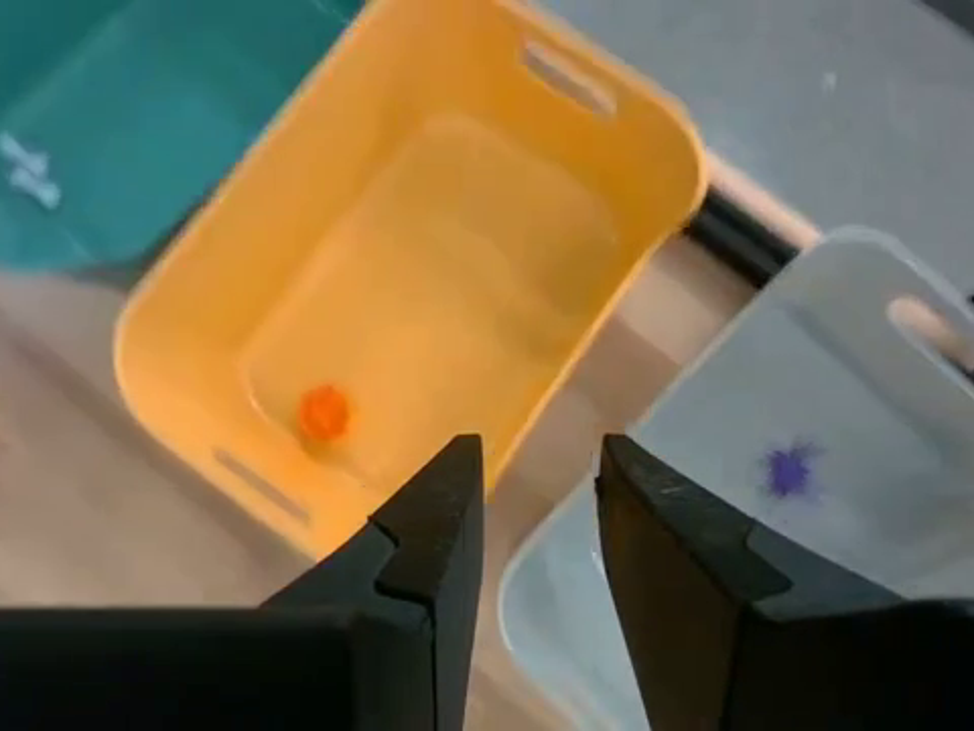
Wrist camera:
Getting the fingertips onto the purple spider at column 786, row 472 requires moving 123 millimetres to the right, 95 millimetres down and 163 millimetres forward.
